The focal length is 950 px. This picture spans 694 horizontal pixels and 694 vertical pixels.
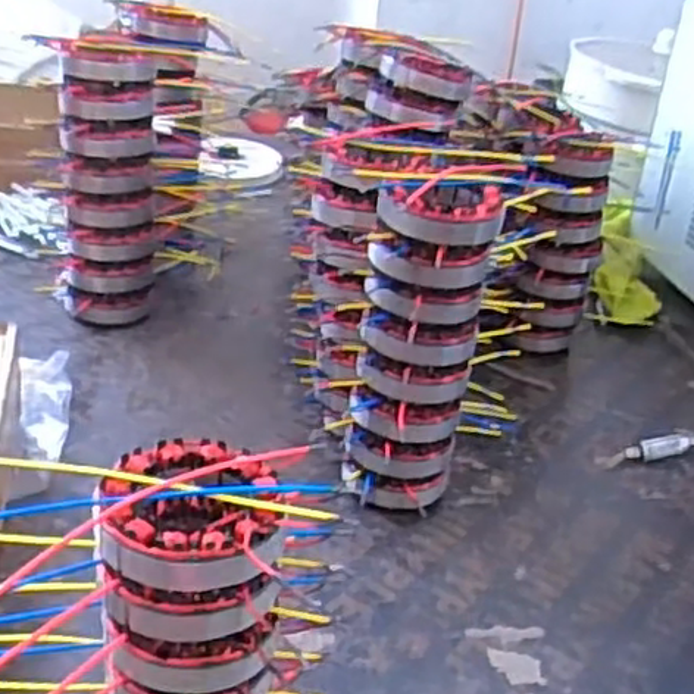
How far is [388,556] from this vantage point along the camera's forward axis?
0.705 metres

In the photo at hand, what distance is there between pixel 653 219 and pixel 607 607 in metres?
0.601

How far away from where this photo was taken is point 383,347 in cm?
70.6

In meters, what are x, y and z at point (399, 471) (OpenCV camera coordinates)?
(0.042, 0.100, 0.735)

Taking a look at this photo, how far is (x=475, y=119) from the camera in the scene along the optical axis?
3.436 feet

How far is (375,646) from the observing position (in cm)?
61.7

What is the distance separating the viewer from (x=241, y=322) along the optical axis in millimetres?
1021

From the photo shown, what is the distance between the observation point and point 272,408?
88.0 cm

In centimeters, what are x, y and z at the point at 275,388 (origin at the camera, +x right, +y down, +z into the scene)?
(-6.7, 4.3, 90.9)

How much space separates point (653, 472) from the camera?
83.8cm

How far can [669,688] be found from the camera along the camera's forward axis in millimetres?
610

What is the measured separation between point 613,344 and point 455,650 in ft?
1.809

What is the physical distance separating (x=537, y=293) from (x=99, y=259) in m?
0.436

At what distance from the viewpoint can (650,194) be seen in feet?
3.762

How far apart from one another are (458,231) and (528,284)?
0.326m

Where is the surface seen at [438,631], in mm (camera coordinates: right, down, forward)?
(64, 199, 638)
